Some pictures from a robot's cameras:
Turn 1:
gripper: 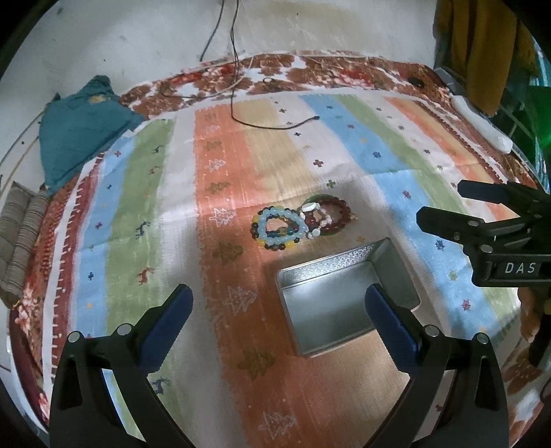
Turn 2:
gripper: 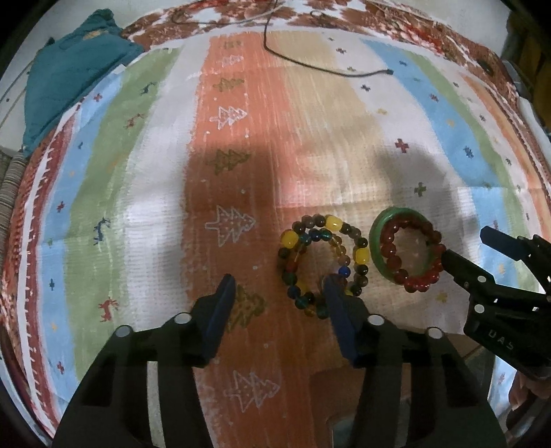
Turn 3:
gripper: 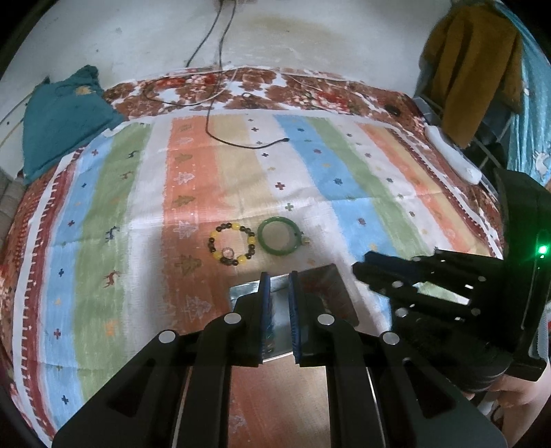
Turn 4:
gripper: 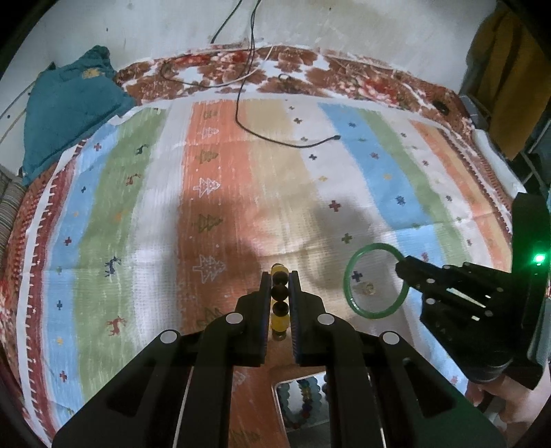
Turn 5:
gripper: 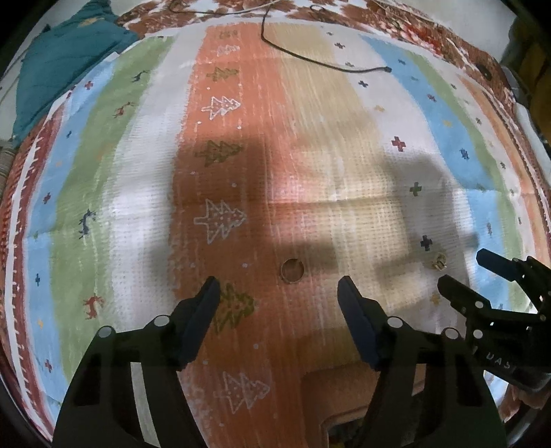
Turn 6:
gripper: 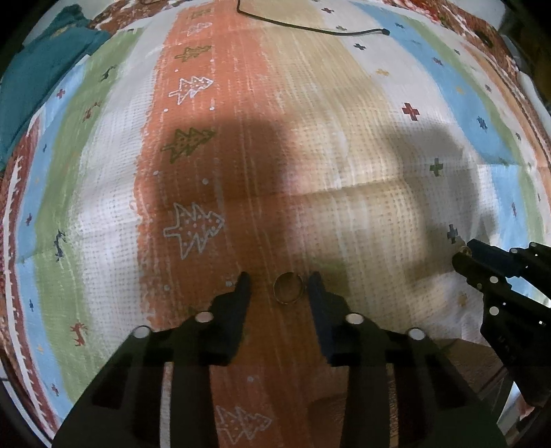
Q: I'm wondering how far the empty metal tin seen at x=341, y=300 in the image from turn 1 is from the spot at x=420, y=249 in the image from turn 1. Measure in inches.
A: About 6.4 inches
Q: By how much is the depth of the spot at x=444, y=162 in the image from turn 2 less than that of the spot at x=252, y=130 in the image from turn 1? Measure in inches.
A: 10.1 inches
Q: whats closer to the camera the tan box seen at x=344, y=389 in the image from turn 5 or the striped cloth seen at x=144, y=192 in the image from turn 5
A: The tan box
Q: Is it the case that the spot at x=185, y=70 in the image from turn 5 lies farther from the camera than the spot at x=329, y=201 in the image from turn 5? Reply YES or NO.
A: YES
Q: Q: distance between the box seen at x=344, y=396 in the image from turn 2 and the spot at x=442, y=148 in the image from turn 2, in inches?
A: About 11.9 inches
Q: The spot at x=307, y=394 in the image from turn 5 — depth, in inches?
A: About 5.0 inches
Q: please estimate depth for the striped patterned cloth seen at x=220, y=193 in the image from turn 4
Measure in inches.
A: About 12.1 inches
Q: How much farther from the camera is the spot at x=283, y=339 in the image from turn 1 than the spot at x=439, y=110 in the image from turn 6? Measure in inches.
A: 3.0 inches
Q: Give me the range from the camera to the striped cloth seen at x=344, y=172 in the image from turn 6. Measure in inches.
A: About 5.3 inches
